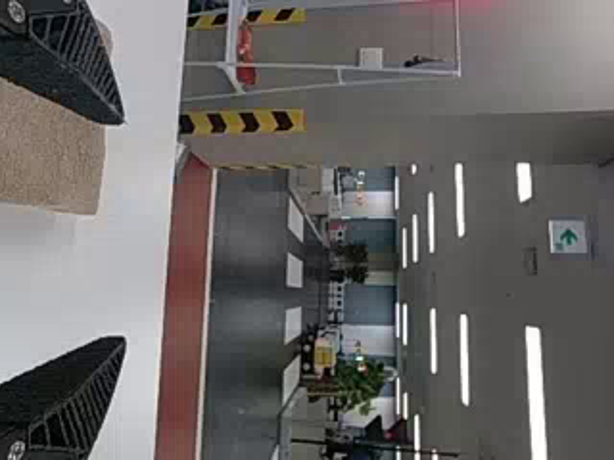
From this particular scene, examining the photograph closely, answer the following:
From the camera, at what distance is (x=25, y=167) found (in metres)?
0.30

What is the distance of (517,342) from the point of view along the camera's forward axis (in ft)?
13.82

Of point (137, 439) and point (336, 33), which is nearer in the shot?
point (137, 439)

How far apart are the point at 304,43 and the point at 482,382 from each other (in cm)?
471.1

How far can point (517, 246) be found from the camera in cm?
423.7

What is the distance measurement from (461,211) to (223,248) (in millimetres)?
4160

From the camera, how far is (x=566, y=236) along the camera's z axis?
114.84 inches

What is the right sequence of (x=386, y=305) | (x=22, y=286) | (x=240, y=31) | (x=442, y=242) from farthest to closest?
(x=386, y=305)
(x=442, y=242)
(x=240, y=31)
(x=22, y=286)

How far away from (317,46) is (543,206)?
2510mm

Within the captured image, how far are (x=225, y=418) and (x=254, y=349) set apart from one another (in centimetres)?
106.2

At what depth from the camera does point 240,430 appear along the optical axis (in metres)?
4.01

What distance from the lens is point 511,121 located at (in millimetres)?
2239

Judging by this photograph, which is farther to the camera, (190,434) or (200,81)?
(190,434)

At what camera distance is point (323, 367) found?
874.8 centimetres

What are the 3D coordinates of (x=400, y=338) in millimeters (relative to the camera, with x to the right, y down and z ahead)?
(2491, 2919, 11321)

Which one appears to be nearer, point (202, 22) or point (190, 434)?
point (202, 22)

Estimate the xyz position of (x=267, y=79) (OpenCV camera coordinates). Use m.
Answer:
(-0.222, -0.845, 2.322)

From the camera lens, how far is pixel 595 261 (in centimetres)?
289.0

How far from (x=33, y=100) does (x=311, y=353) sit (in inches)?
352.88

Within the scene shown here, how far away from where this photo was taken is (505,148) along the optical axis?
8.480ft

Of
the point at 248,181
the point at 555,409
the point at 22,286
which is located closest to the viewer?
the point at 22,286

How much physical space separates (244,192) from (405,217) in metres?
7.30

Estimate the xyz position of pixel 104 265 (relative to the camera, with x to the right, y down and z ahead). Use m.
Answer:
(-0.233, 0.041, 0.468)
